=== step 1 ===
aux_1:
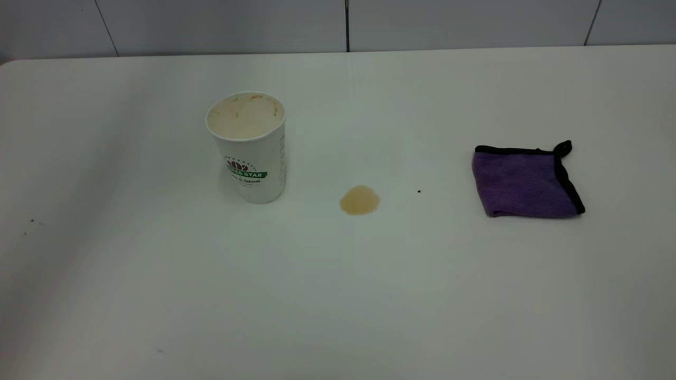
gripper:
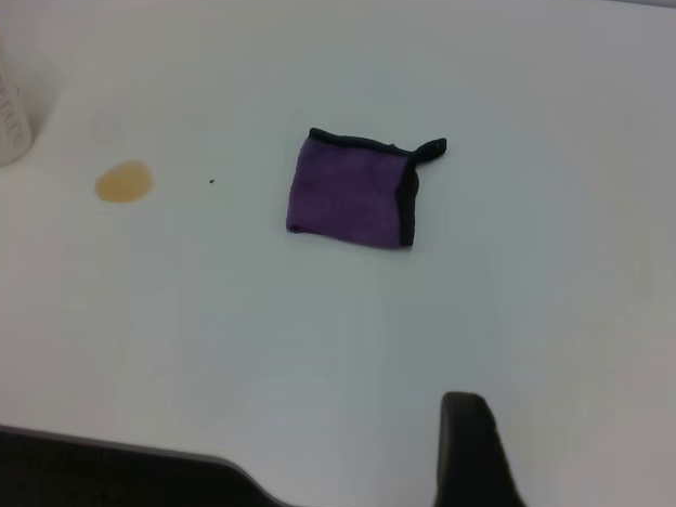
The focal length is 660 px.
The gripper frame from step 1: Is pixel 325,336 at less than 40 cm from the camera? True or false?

false

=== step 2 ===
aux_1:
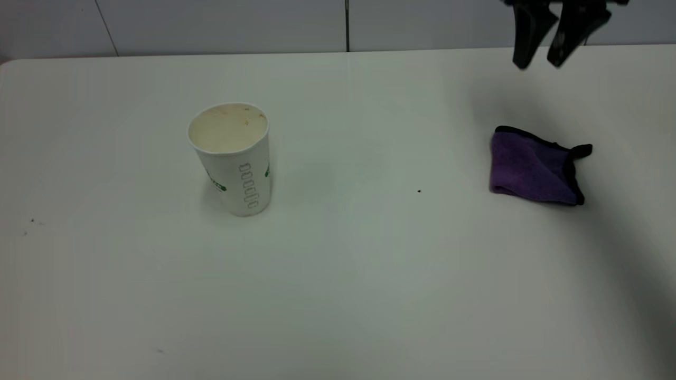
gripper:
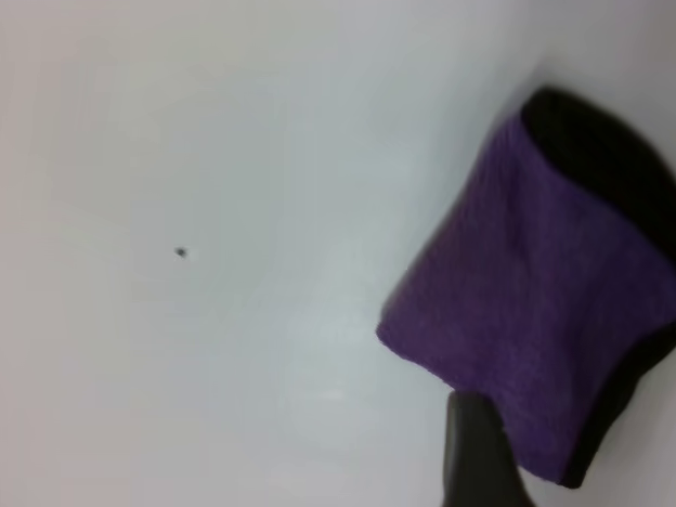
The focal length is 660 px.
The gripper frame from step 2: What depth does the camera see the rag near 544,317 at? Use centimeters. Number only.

26.2

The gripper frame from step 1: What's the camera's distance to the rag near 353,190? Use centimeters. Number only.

58.6

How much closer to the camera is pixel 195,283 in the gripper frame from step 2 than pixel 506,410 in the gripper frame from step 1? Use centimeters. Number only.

20.2

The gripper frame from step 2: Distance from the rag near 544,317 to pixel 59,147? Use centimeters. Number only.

20.7

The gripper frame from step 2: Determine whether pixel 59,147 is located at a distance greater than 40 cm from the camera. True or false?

false

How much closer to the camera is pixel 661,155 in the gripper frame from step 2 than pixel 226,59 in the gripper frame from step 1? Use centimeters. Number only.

44.8

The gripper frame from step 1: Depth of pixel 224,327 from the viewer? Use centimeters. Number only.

51.9

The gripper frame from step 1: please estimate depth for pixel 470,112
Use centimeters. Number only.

65.5

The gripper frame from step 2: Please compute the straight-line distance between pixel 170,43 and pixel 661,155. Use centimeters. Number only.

18.2

